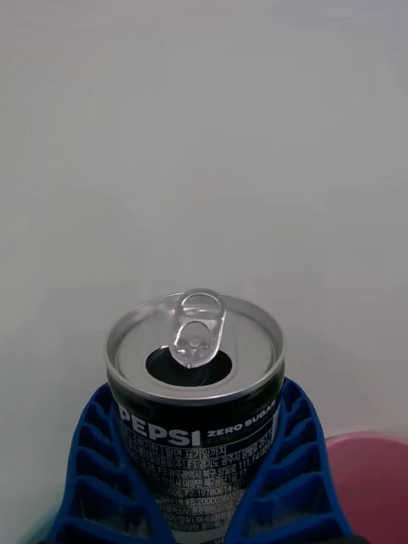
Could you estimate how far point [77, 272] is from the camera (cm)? Close to 16cm.
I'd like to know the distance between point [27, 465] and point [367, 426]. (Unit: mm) I'd say 246mm.
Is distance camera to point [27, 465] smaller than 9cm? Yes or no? No.
